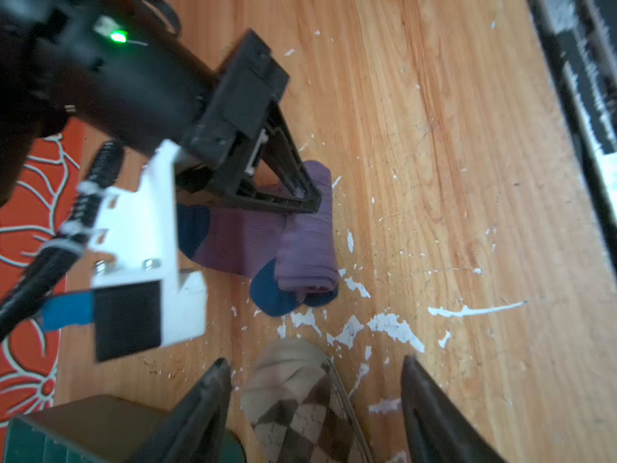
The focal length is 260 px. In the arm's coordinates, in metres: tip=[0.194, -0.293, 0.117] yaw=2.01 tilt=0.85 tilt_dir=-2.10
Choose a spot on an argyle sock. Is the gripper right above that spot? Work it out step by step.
Argyle sock: at (295, 401)
Where the gripper would land: (389, 329)
Offset right in the picture ≈ -0.071 m
Offset up in the picture ≈ -0.053 m
Picture right, in the arm's axes = (cos(yaw), sin(yaw)) = (cos(2.01), sin(2.01)) = (-0.425, 0.905)
Picture up, in the arm's axes = (-sin(yaw), cos(yaw)) = (-0.905, -0.425)
Move = offset right × picture right + offset up × picture up = -0.071 × (-0.425, 0.905) + (-0.053) × (-0.905, -0.425) = (0.078, -0.042) m
New position = tip + move = (0.194, -0.293) + (0.078, -0.042) = (0.272, -0.335) m
Length of the move = √(0.078² + (-0.042)²) = 0.089 m
Lined up (within 0.02 m)? 0.089 ≥ 0.02, so no
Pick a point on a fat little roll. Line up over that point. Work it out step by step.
Fat little roll: at (307, 233)
Where the gripper would land: (389, 329)
Offset right in the picture ≈ -0.047 m
Offset up in the picture ≈ 0.063 m
Picture right, in the arm's axes = (cos(yaw), sin(yaw)) = (cos(2.01), sin(2.01)) = (-0.425, 0.905)
Picture up, in the arm's axes = (-sin(yaw), cos(yaw)) = (-0.905, -0.425)
Move = offset right × picture right + offset up × picture up = -0.047 × (-0.425, 0.905) + 0.063 × (-0.905, -0.425) = (-0.037, -0.069) m
New position = tip + move = (0.194, -0.293) + (-0.037, -0.069) = (0.157, -0.362) m
Length of the move = √((-0.037)² + (-0.069)²) = 0.078 m
Already lined up (within 0.02 m)? 0.078 ≥ 0.02, so no
